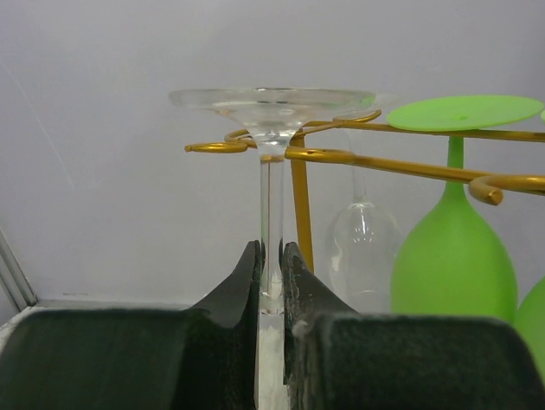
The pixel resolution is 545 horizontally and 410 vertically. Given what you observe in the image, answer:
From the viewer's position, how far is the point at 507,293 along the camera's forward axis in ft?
0.631

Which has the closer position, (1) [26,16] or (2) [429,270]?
(2) [429,270]

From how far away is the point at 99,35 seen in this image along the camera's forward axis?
0.467 metres

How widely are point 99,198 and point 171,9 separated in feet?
1.084

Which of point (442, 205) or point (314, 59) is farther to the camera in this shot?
point (314, 59)

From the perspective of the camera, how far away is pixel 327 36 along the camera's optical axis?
408mm

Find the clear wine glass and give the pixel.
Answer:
[272, 101]

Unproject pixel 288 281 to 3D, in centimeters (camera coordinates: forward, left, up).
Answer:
(10.4, -0.5, -2.3)

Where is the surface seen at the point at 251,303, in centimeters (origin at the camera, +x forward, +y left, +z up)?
(9.0, 0.6, -2.6)

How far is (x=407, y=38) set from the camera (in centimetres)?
39.1

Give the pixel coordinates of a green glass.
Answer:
(454, 257)

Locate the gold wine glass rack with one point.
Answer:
(389,165)

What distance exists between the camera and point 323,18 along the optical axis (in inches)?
15.78

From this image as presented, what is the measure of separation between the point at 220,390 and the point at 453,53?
0.445 metres

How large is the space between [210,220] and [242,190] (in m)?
0.081

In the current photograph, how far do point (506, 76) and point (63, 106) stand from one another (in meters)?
0.611

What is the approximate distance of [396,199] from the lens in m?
0.475

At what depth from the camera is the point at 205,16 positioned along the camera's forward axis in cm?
42.8

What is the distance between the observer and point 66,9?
462 millimetres
